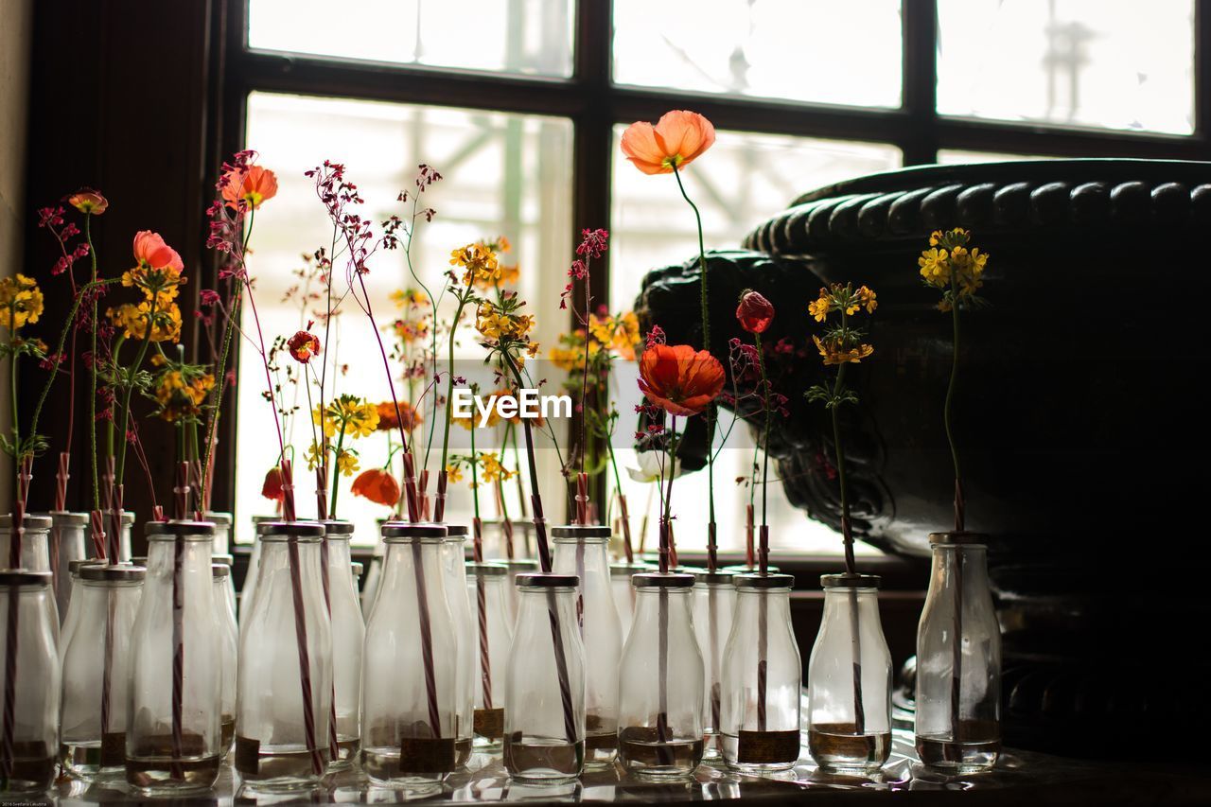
In this picture, how far from the camera is the glass bottle located at 286,664? Answer in a sentence. The glass bottle located at 286,664 has a depth from the camera of 1012 mm.
What's the additional depth of the green stem located at 705,337 compared with the clear glass milk bottle located at 174,667? Answer in a sentence. Compared with the clear glass milk bottle located at 174,667, the green stem located at 705,337 is farther from the lens by 154 mm.
Give the depth of the window pane located at 384,166 relative to the camera. Answer in a sentence. The window pane located at 384,166 has a depth from the camera of 1703 mm.
When you look at this photo, can you tell me which of the two, the spot at pixel 766,595 or the spot at pixel 333,127, is positioned farther away from the camera that took it? Answer in a sentence. Of the spot at pixel 766,595 and the spot at pixel 333,127, the more remote from the camera is the spot at pixel 333,127.
How far away does the flower stem located at 947,419 sit from the point where this was shot? Answer in a sentence. From the lens, the flower stem located at 947,419 is about 1089 mm away.
Distance of the spot at pixel 945,612 from the lens? Answer in a sentence. The camera sees the spot at pixel 945,612 at a depth of 1083 mm.
Checking: how far is the flower stem located at 947,419 from the glass bottle located at 286,664? Answer in a sentence. distance from the flower stem located at 947,419 to the glass bottle located at 286,664 is roughly 404 mm
